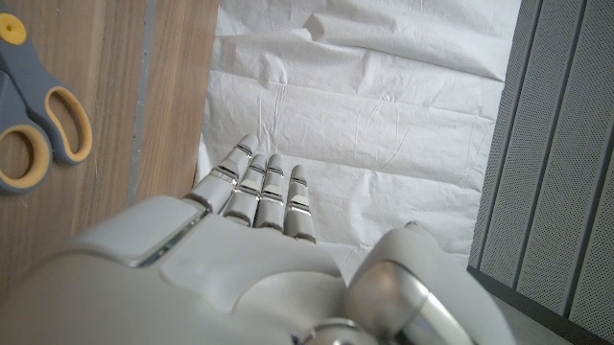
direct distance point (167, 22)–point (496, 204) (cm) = 168.3
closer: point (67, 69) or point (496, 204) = point (67, 69)
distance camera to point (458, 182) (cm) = 67.8
